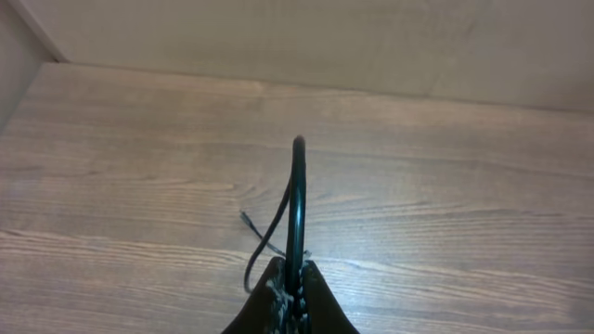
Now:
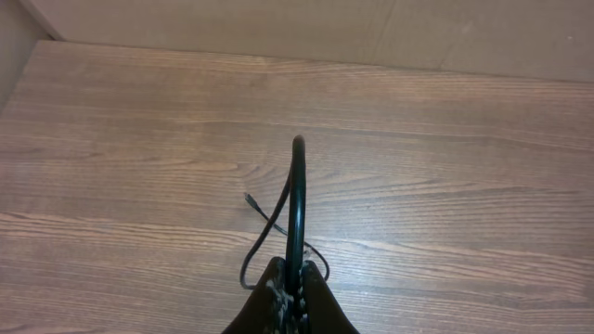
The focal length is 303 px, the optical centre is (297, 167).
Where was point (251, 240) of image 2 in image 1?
[246, 259]
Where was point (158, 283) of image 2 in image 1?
[150, 302]
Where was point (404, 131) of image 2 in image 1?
[394, 154]
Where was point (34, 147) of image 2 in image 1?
[33, 164]
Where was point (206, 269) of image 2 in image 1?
[199, 288]
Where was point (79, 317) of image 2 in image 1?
out of view
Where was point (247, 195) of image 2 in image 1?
[242, 213]
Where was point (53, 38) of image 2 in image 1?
[57, 60]
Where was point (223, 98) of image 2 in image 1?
[220, 120]
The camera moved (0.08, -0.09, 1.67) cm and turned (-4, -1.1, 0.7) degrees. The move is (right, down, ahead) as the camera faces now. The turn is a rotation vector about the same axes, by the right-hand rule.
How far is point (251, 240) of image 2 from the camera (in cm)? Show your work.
Match in image 1: (246, 259)
Lens distortion: small
With the camera's turn undone = (246, 259) rotated by (4, 1.1, -0.7) degrees = (254, 237)
Disparity in x = 254 - 251 = 3 px, too small to triangulate
Depth ≈ 50.8 cm
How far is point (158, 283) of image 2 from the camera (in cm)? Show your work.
Match in image 1: (150, 302)
Lens distortion: small
With the camera's turn undone = (150, 302) rotated by (4, 1.1, -0.7) degrees = (163, 278)
Disparity in x = 163 - 158 = 5 px, too small to triangulate
Depth ≈ 47.8 cm
